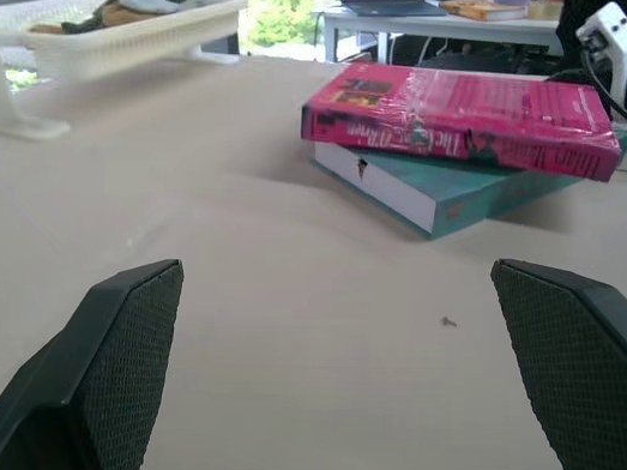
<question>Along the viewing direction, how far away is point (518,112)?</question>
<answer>It's about 37.4 centimeters away.</answer>
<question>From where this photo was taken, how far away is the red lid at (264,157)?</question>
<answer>This image doesn't seem to have a red lid in it.</answer>
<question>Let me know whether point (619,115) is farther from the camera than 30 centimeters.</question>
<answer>Yes.</answer>
